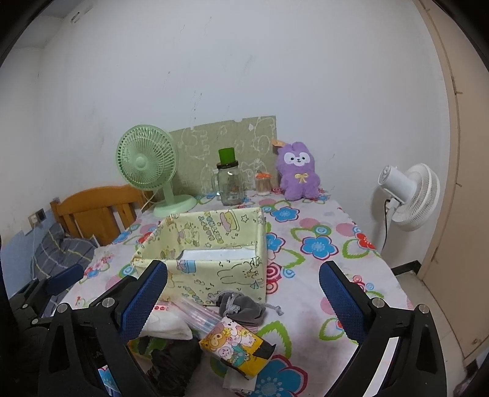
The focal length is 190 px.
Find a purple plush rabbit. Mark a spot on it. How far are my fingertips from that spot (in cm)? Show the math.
Where the fingertips would meet: pixel (244, 261), depth ~ 12.9 cm
Purple plush rabbit: pixel (299, 182), depth ~ 57.4 cm
Ahead = object depth - fingertip depth = 57.4 - 12.9 = 44.5 cm
Right of the fingertips ~ 17.8 cm
Down from the fingertips ~ -12.0 cm
Total distance = sqrt(ahead**2 + right**2 + down**2) = sqrt(44.5**2 + 17.8**2 + (-12.0)**2) = 49.4 cm
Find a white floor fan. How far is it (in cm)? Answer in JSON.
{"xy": [405, 203], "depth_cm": 53.0}
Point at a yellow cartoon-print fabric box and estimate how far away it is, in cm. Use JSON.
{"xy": [199, 280], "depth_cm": 23.9}
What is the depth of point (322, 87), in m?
0.558
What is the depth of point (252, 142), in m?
0.675
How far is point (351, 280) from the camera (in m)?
0.263
